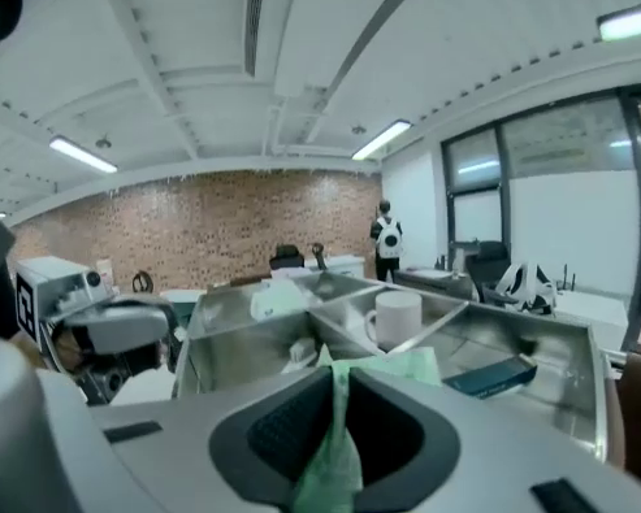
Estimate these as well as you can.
depth offset point (263,218) relative to point (273,290) = 2.92 m
farther item, point (496,208) vs point (298,238) = point (298,238)
point (401,155) camera range = 3.16 m
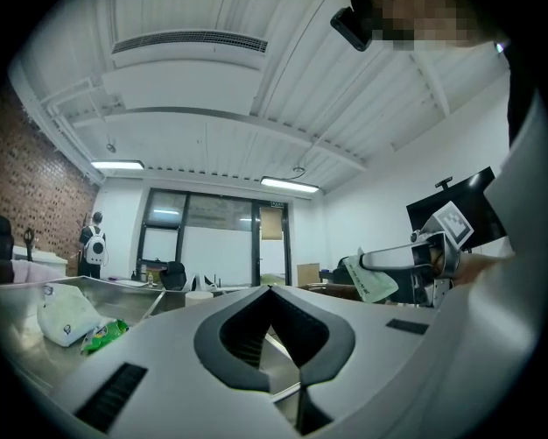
depth offset point (326,207) relative to point (214,259) = 1.00 m
farther item, point (184,289) vs point (353,208) = point (353,208)
point (164,201) camera range = 2.51 m
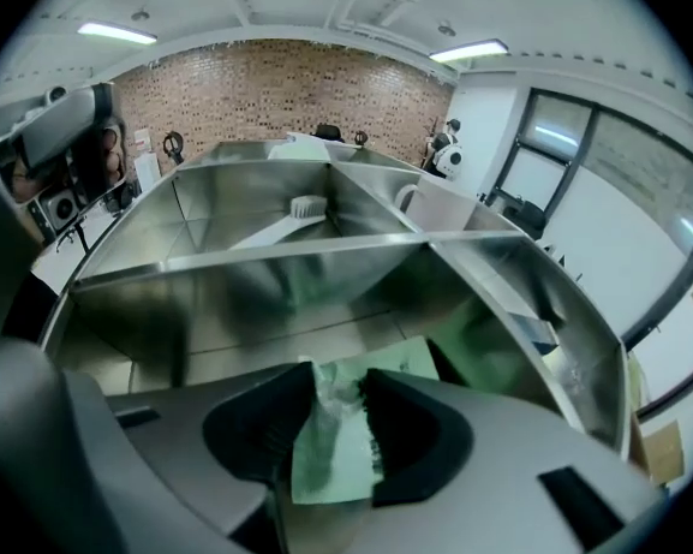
depth offset point (398,160) relative to point (205,242) = 0.22 m
farther item, point (410,202) vs point (330,209) = point (330,209)
point (187,158) camera range = 2.38 m
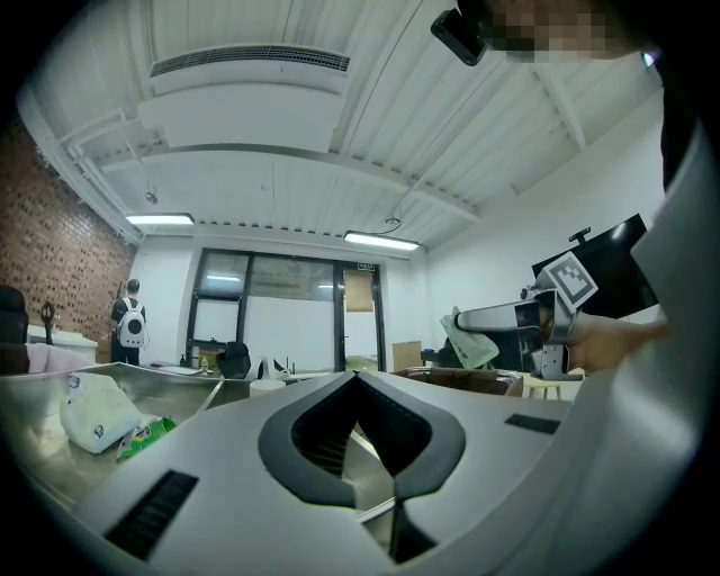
depth offset point (403,264) relative to point (457,188) = 1.73 m
farther item, point (348,150) vs point (342,345) = point (342,345)
point (294,306) camera range = 2.89 m
